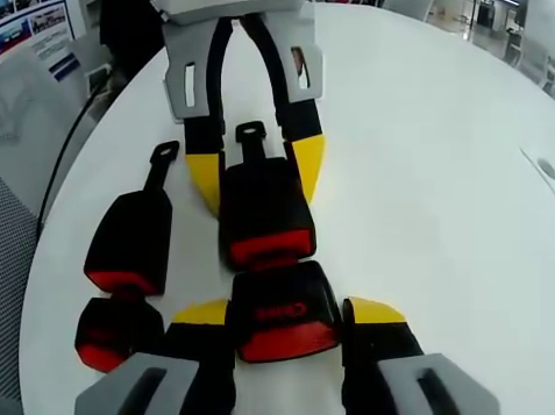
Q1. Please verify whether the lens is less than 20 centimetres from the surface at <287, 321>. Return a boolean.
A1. True

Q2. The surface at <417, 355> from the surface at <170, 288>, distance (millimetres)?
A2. Roughly 137 millimetres

